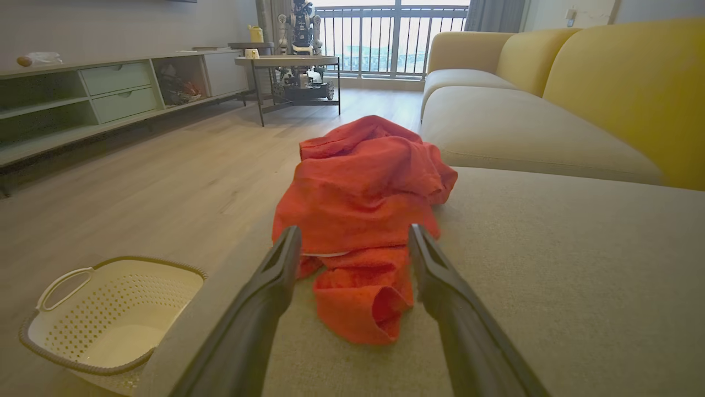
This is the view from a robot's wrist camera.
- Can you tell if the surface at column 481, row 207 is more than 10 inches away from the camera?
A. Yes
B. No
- A.
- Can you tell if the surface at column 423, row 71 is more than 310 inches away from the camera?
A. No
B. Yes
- A.
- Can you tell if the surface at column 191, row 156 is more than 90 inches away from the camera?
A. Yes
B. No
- B.
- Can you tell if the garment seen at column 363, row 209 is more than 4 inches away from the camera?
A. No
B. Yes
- B.
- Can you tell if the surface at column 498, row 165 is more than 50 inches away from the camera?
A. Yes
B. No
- B.
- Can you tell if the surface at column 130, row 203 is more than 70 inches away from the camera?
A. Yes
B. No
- B.
